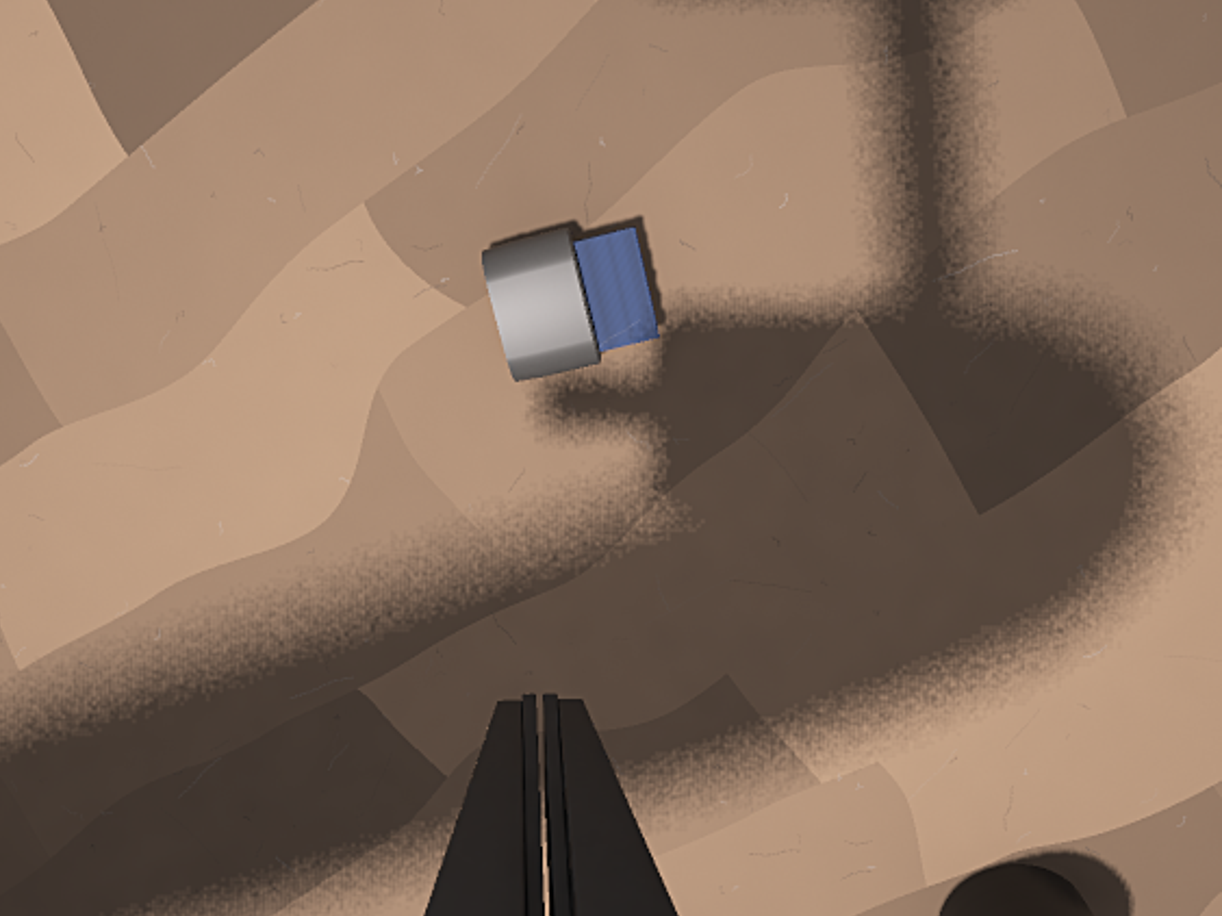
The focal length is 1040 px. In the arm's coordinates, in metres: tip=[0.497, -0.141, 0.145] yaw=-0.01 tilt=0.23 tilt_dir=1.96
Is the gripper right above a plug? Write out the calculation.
Plug: at (567, 298)
Going straight down, the gripper lands at: (574, 444)
Error right in the picture ≈ 0.000 m
Error up in the picture ≈ 0.035 m
Picture right, in the arm's axes = (cos(yaw), sin(yaw)) = (cos(-0.01), sin(-0.01)) = (1.000, -0.010)
Picture up, in the arm's axes = (-sin(yaw), cos(yaw)) = (0.010, 1.000)
Move = error right × picture right + error up × picture up = 0.000 × (1.000, -0.010) + 0.035 × (0.010, 1.000) = (0.000, 0.035) m
Goal = tip + move = (0.497, -0.141) + (0.000, 0.035) = (0.497, -0.106) m
Distance to move = √(0.000² + 0.035²) = 0.035 m
Lined up (within 0.02 m)? 0.035 ≥ 0.02, so no
